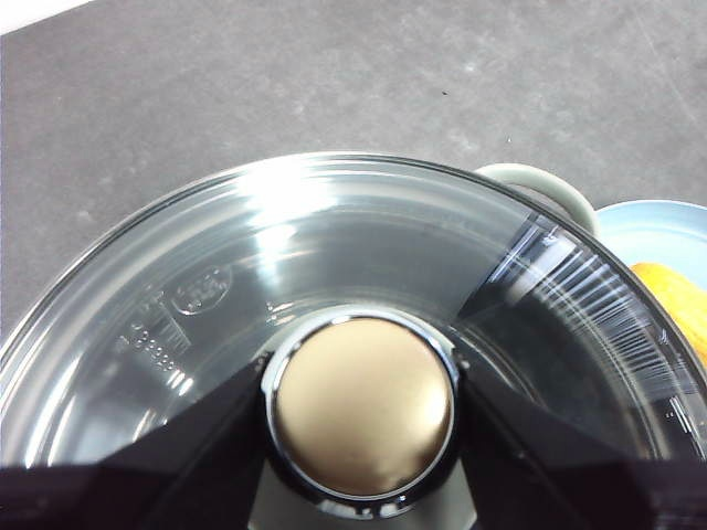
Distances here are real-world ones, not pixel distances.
Q: How distant is point (485, 199) from point (584, 470)? No need to be exact.
A: roughly 14 centimeters
Q: How much distance separates the camera from point (485, 199)? No need to be exact.
A: roughly 20 centimeters
Q: Of the two, point (485, 246) and point (495, 445), which one is farther back?
A: point (485, 246)
Q: In terms of depth, which comes first from the camera: point (559, 77) or point (584, 470)?
A: point (584, 470)
Q: I'd like to know which is nearer the camera: point (44, 372) or point (289, 472).
A: point (289, 472)
Q: how far away is point (44, 372) from point (495, 445)
No need to be exact.
A: roughly 14 centimeters
Q: Work out how far point (485, 246) is from point (559, 77). No need to be exact.
A: roughly 31 centimeters
